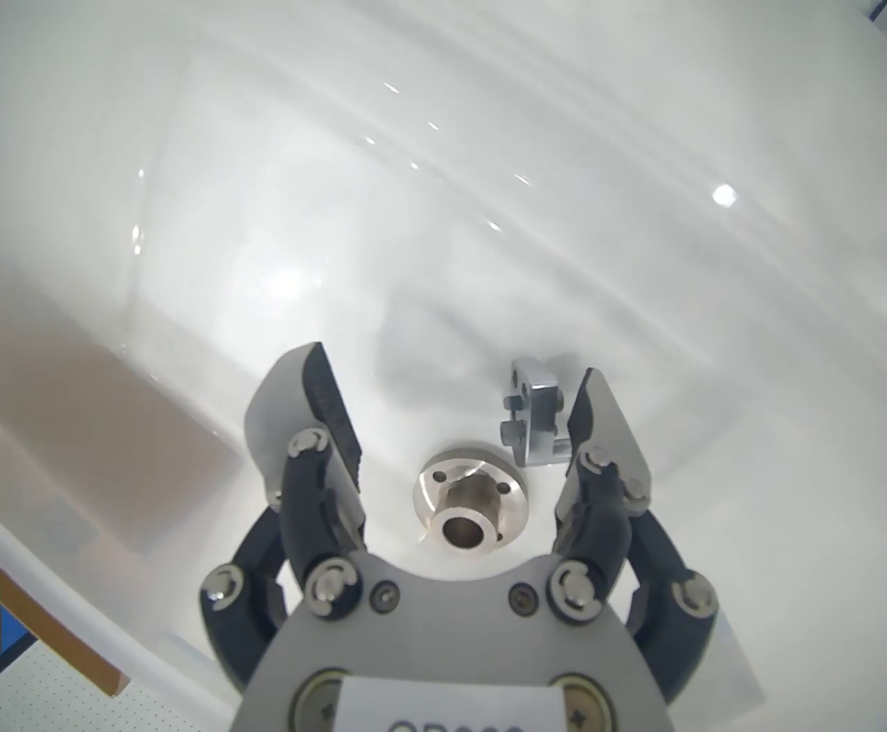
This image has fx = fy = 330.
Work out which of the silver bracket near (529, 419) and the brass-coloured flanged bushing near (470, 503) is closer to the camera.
The silver bracket.

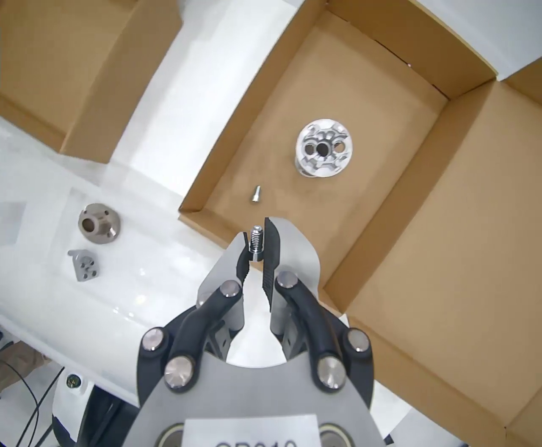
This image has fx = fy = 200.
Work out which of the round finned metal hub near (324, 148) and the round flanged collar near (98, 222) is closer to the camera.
The round finned metal hub.

